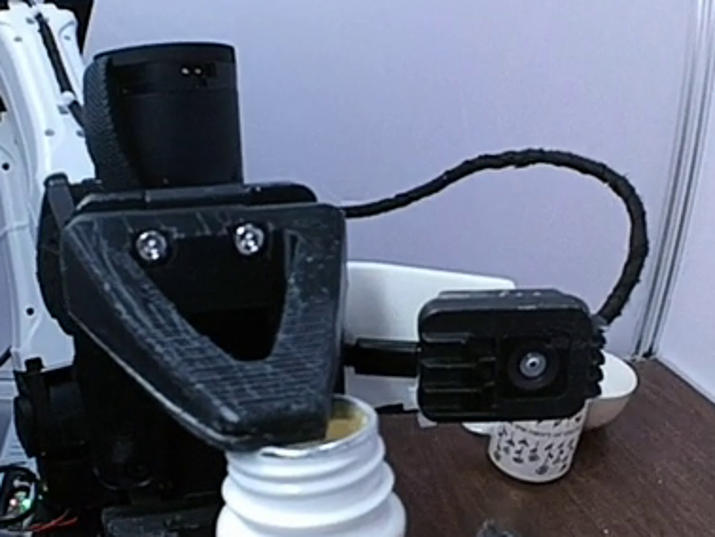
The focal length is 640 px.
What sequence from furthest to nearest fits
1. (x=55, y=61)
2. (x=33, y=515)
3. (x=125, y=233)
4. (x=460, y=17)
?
(x=460, y=17) > (x=33, y=515) > (x=55, y=61) > (x=125, y=233)

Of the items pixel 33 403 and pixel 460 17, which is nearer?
pixel 33 403

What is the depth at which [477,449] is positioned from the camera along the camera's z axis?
64.4cm

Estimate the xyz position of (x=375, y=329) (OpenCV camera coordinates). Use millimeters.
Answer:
(5, 18, 191)

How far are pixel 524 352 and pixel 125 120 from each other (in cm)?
15.0

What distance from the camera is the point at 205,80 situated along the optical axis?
8.50 inches

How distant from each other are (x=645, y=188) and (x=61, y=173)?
0.776 meters

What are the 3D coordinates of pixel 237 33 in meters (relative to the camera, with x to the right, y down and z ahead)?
(-0.119, -0.235, 0.604)

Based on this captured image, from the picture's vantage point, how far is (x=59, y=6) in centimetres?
38.0

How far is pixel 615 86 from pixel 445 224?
0.289 m

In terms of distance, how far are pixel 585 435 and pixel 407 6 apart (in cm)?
50.7

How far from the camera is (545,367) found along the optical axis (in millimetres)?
174

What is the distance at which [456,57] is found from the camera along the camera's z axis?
680 millimetres

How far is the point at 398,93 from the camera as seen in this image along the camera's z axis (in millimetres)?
677

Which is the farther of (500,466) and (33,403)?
(500,466)

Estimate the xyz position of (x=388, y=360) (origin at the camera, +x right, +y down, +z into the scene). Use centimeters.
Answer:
(0.9, 2.7, 18.6)

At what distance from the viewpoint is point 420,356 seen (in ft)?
0.584

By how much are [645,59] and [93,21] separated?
0.668m

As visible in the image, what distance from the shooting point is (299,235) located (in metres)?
0.136

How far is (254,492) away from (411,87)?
2.096 ft

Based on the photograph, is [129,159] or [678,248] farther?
[678,248]

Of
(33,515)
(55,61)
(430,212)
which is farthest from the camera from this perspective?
(430,212)

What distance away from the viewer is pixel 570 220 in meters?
0.806
